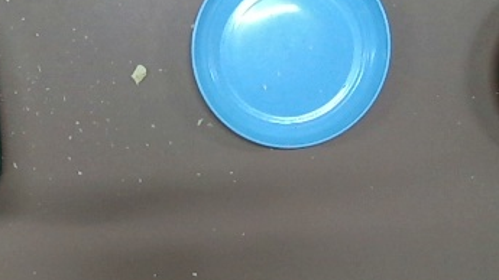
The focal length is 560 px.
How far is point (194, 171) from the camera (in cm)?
60.2
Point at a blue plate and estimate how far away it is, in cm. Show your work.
Pixel: (292, 31)
Opposite edges: (193, 48), (389, 48)
Apparent span = 389 - 193 = 196 px
Real span ≈ 19.7 cm
Depth = focal length * real span / apparent span = 560 * 19.7 / 196 = 56.3 cm
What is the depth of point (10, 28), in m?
0.588
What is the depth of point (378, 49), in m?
0.564
